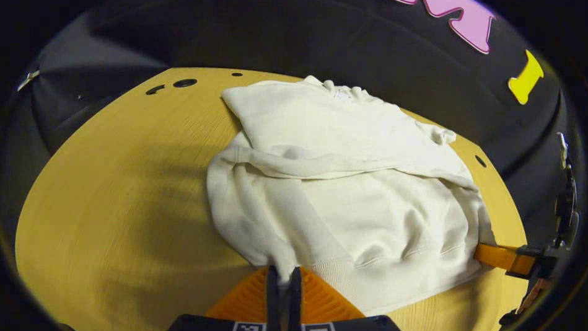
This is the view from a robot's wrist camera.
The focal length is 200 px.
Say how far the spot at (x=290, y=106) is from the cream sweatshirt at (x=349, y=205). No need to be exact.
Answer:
17 centimeters
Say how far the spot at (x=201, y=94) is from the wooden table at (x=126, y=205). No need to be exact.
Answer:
26 centimeters
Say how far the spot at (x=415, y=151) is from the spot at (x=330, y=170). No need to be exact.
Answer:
19 centimeters
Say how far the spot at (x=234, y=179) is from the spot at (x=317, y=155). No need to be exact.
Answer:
10 centimeters
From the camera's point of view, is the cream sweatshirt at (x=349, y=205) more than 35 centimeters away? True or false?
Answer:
false
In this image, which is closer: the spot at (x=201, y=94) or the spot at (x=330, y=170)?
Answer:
the spot at (x=330, y=170)
